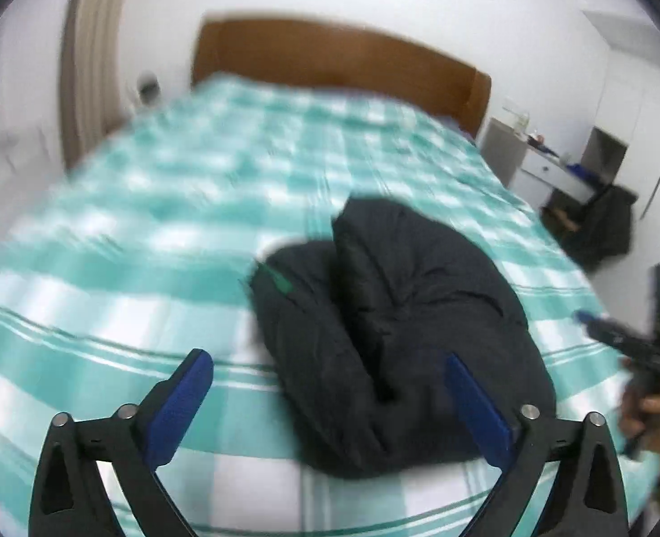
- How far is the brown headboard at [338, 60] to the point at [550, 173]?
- 1.570 m
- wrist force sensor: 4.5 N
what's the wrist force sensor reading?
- 4.5 N
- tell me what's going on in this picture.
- a gripper with blue pads is reaching toward a bundled-up dark, puffy piece of fabric on a checked bedspread in a bedroom, with part of another gripper and a hand at the right edge.
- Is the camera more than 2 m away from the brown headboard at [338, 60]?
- No
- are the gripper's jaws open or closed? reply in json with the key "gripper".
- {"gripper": "open"}
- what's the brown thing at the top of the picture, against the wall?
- it's a curved headboard.
